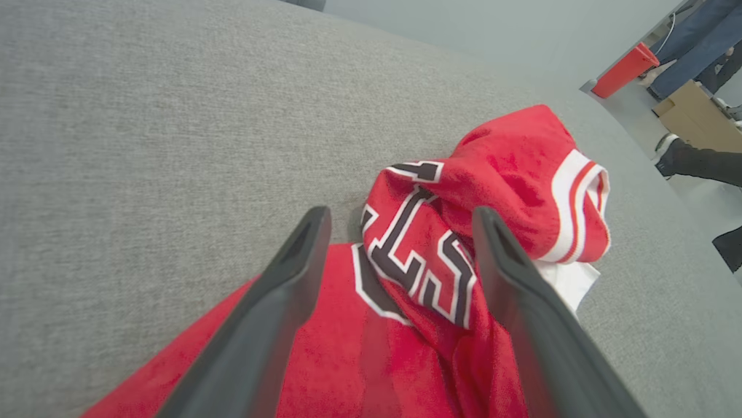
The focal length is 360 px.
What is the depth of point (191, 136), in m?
0.162
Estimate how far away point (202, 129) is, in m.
0.167
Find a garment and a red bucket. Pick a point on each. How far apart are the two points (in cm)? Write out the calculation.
Garment: at (732, 14), depth ≈ 223.4 cm
Red bucket: at (644, 60), depth ≈ 174.7 cm
Difference across the image ≈ 112.0 cm
Depth difference = 223.4 - 174.7 = 48.7 cm
Distance = √(difference across the image² + depth difference²) = √(112.0² + 48.7²) = 122.1 cm
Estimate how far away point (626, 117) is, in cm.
200.7
